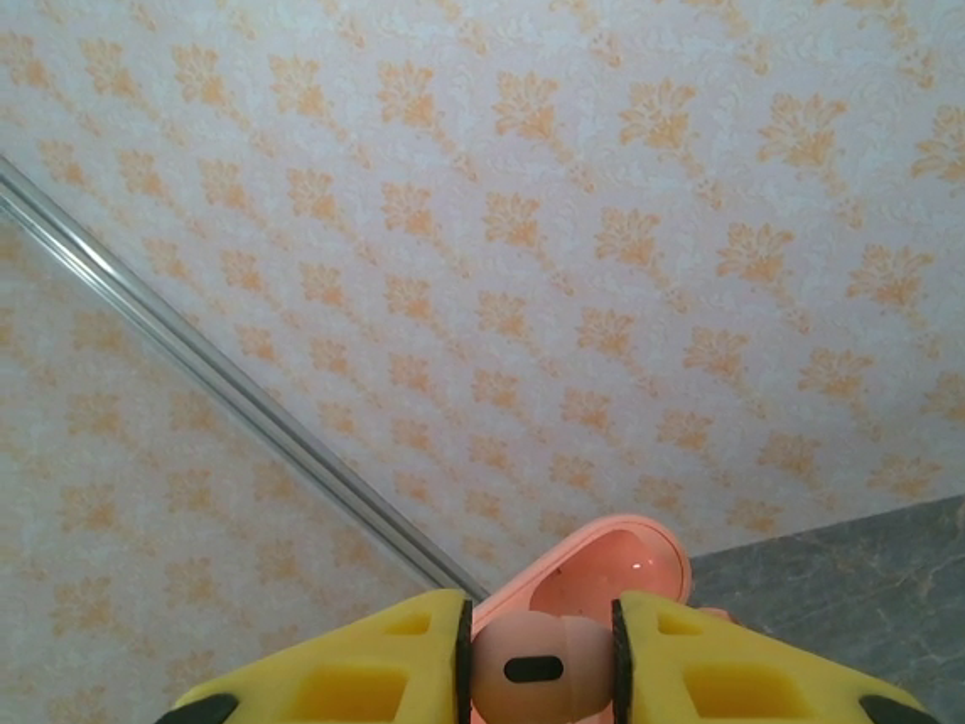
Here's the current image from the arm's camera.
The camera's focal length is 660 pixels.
(1) Figure out whether the pink case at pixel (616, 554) lies left or right of the hand.
1) left 2) right
Solution: 2
(2) how far forward along the tool axis is the pink case relative to the finger tips
1) 3.9 centimetres 2) 2.2 centimetres
Solution: 2
